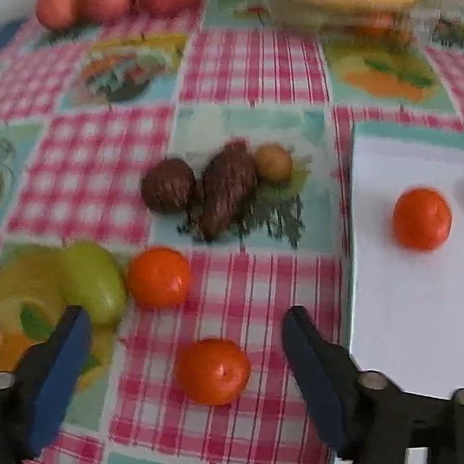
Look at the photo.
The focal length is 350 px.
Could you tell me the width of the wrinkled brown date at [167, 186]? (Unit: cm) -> Around 3.5 cm
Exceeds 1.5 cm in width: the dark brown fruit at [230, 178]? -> Yes
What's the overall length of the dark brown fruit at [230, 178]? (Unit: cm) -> Around 6.0 cm
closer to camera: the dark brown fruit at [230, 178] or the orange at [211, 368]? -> The orange
